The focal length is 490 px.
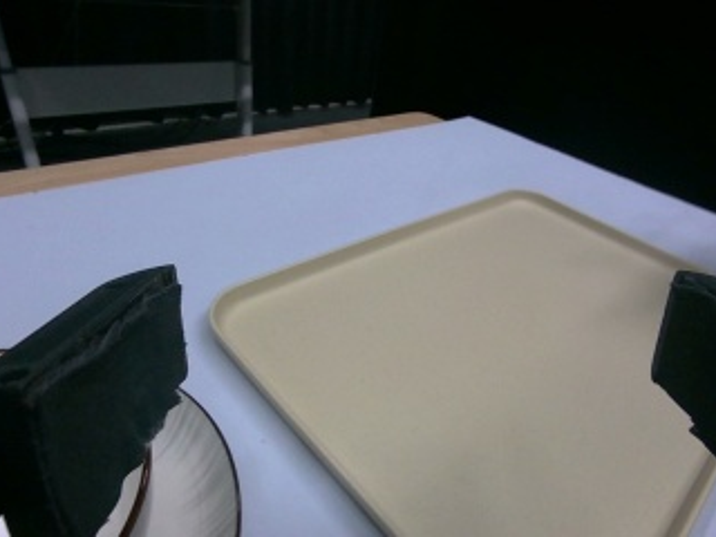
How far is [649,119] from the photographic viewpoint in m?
0.97

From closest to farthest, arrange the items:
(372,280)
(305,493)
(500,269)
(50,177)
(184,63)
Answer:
(305,493)
(372,280)
(500,269)
(50,177)
(184,63)

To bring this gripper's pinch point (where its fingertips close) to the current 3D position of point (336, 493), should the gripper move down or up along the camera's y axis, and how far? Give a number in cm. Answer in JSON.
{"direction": "down", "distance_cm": 9.5}

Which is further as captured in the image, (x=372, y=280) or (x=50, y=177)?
(x=50, y=177)

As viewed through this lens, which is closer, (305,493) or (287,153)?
(305,493)

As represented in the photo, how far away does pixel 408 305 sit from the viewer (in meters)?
0.34

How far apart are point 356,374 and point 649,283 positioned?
0.29 m

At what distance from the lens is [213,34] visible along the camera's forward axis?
204.1cm

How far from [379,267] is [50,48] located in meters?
1.76

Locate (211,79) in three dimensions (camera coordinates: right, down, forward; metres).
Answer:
(-0.562, -0.728, 1.882)

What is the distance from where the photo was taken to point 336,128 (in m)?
0.69

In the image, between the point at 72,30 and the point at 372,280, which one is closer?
the point at 372,280

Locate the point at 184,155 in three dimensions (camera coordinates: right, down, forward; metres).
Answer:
(-0.194, -0.127, 0.550)

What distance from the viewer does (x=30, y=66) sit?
1560 millimetres

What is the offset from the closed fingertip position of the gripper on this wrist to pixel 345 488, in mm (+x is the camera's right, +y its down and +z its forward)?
(-19, 94, 110)

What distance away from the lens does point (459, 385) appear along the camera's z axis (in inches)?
11.20

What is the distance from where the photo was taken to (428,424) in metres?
0.26

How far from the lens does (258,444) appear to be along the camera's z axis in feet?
0.78

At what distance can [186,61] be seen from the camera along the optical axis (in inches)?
75.54

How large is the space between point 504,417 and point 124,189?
371mm

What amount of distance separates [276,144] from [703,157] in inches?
32.33

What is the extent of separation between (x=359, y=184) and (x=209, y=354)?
27.6 centimetres

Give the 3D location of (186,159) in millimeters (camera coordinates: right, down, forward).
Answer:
(-188, -120, 541)

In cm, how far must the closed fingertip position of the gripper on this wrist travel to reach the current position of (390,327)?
21.0

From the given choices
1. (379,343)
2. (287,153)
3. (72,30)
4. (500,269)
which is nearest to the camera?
(379,343)

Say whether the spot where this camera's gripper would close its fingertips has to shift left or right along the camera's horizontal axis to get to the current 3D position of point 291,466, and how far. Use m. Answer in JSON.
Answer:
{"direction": "left", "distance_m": 0.044}

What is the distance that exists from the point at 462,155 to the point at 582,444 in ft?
1.43
